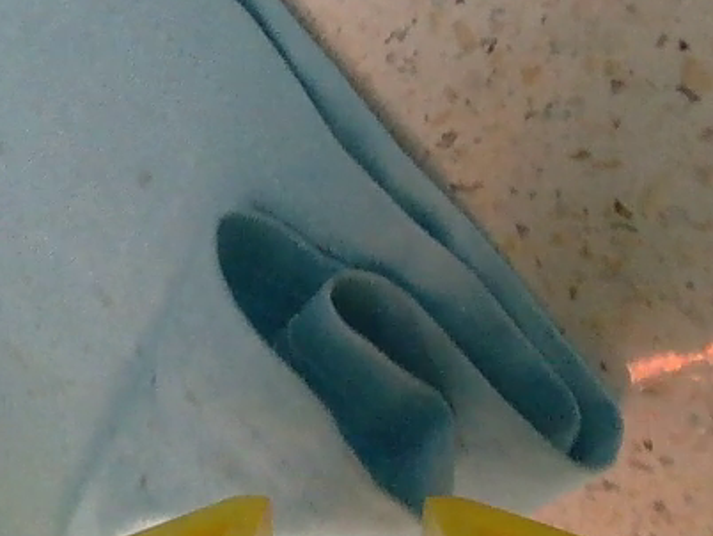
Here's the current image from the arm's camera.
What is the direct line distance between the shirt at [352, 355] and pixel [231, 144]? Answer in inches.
1.5 in
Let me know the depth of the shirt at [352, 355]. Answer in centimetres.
11.0 cm
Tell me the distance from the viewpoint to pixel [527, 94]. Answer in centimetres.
8.9 cm
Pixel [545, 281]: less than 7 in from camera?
Yes
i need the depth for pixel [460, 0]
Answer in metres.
0.087 m
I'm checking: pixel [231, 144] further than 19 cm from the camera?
No
